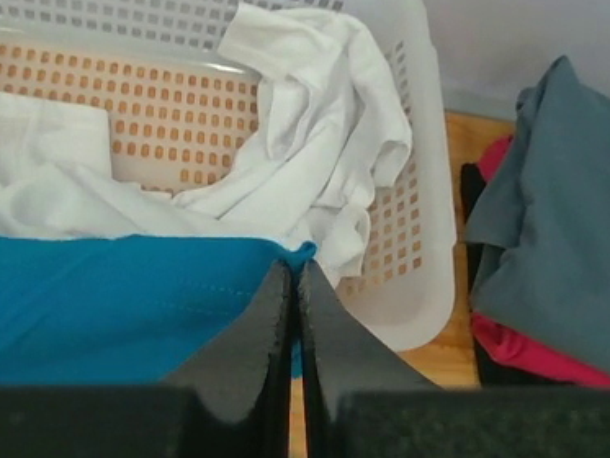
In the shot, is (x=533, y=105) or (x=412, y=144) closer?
(x=412, y=144)

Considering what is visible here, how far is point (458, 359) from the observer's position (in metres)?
0.459

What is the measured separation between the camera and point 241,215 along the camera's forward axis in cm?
40.8

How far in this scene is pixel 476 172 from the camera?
1.661 feet

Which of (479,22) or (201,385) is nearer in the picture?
(201,385)

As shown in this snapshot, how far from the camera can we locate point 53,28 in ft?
1.442

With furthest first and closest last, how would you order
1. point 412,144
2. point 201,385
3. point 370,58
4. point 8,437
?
point 370,58
point 412,144
point 201,385
point 8,437

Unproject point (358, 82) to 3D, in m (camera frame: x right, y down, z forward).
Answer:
(0.036, -0.098, 0.422)

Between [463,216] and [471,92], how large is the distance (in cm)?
13.0

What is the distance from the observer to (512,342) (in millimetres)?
419

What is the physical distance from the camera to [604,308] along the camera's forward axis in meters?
0.387

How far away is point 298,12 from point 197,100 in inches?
3.83

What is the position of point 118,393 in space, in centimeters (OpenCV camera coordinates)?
(-1.0, 0.9, 3.4)

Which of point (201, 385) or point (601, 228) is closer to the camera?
point (201, 385)

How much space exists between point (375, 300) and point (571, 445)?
0.361 m

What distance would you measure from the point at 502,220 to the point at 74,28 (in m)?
0.328

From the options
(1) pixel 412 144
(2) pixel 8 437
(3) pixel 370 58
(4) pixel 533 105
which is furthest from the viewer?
(4) pixel 533 105

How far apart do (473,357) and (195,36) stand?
30.8 cm

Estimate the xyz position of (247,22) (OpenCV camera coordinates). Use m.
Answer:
(-0.040, -0.145, 0.437)

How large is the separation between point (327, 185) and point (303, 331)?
0.321 meters

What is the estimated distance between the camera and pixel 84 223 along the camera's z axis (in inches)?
13.71

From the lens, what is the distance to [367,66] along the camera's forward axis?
0.424 meters

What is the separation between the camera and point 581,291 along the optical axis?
38.7 centimetres
